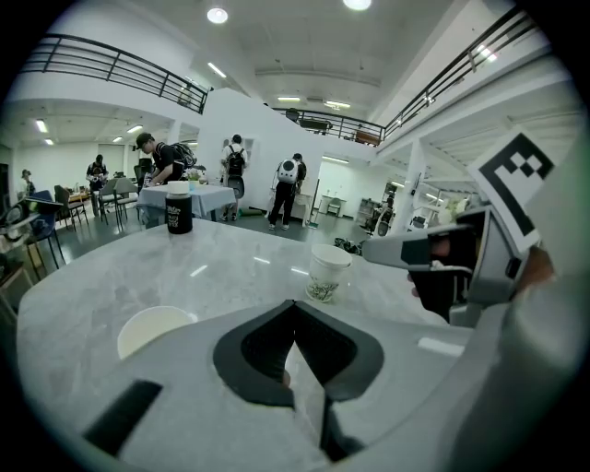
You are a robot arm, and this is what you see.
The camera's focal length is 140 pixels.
Could you estimate how much farther point [380, 190] is from the camera than point [245, 119], in meters? 2.11
Is it point [218, 224] or point [407, 222] that's closer to the camera? point [218, 224]
Please report the distance between the lens and point [199, 162]. (in meters) 3.43
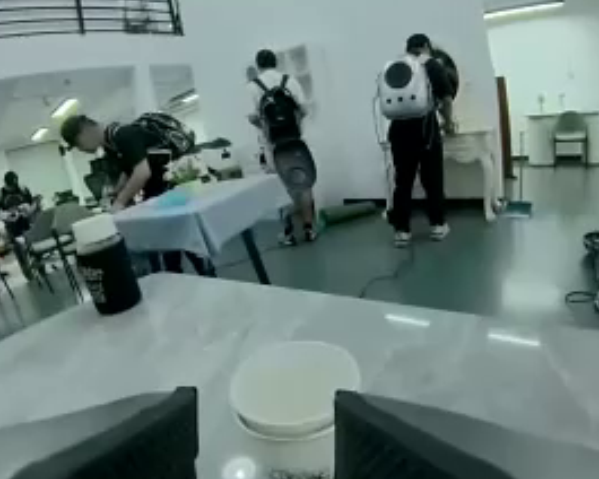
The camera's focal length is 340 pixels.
Could you estimate how much farther point [342, 242] is from the camera than point [493, 380], in meters? 2.60
Is it point [527, 206] or point [421, 324] that's closer to the camera? point [421, 324]
Please report the distance between the lens and point [10, 312]. (in meters) 2.51
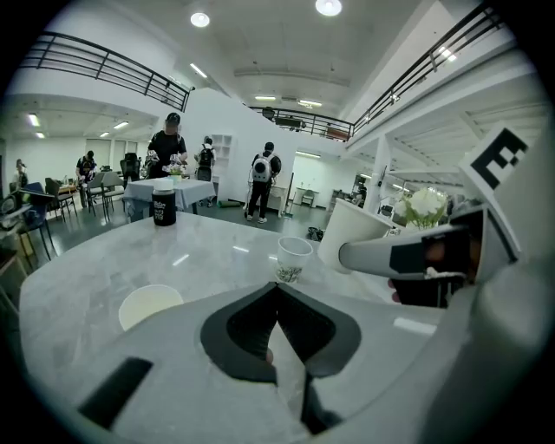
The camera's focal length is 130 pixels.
Is it point [231, 176] or point [313, 164] that's closer to the camera? point [231, 176]
Please report the distance between the lens and point [318, 167]. (in meters) 5.38
